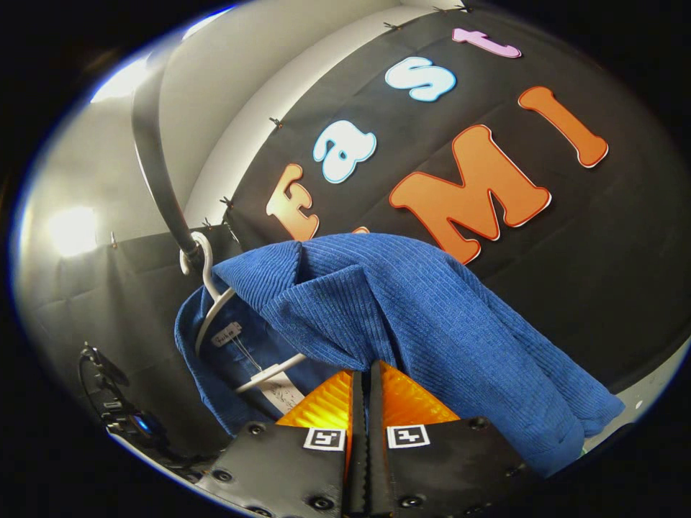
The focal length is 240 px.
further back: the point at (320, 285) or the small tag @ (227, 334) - the small tag @ (227, 334)
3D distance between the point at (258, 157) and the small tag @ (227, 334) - 106.4 cm
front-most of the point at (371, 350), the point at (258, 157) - the point at (371, 350)
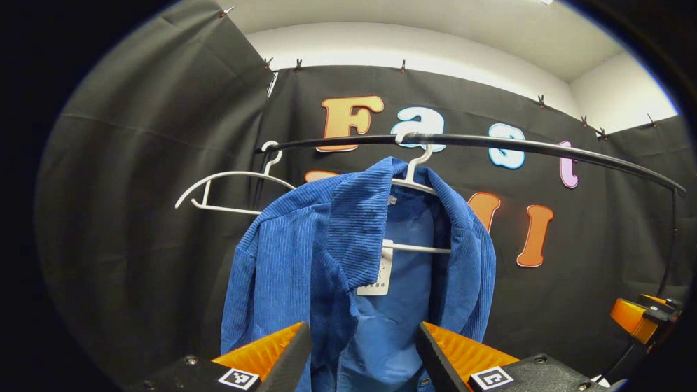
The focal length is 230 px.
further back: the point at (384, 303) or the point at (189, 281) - the point at (189, 281)
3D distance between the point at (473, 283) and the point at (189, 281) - 92.4 cm
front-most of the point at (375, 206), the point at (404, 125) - the point at (375, 206)
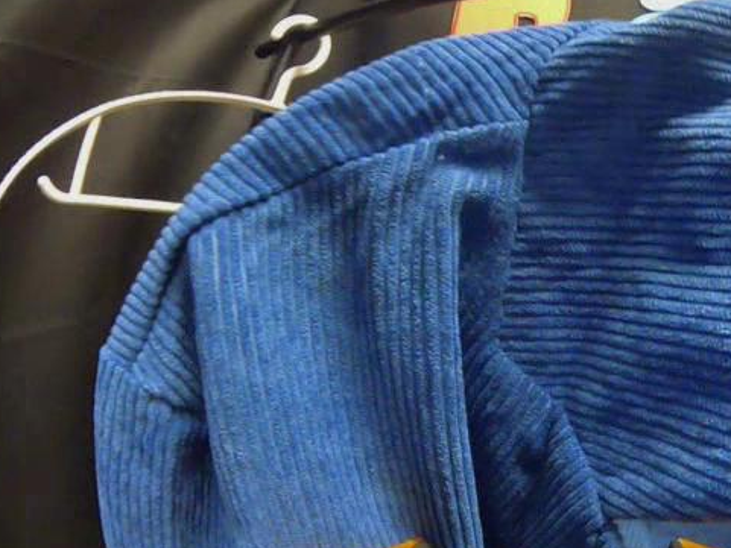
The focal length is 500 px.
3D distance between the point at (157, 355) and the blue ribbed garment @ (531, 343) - 11.1 cm
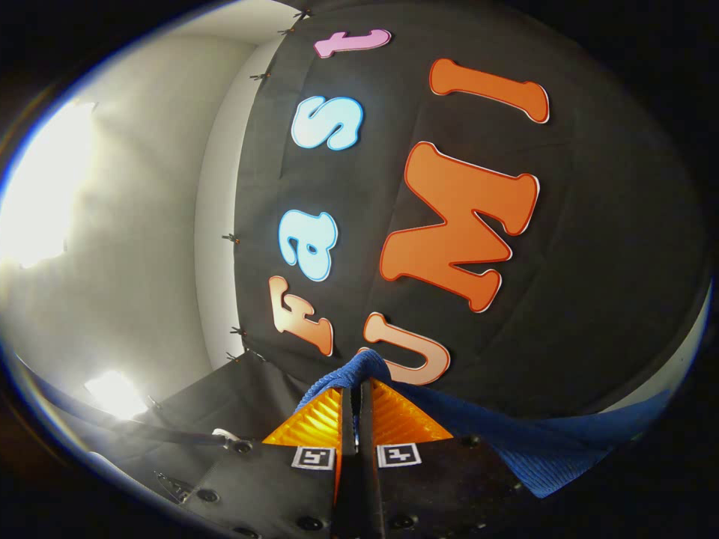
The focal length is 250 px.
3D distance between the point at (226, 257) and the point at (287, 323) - 51.3 cm
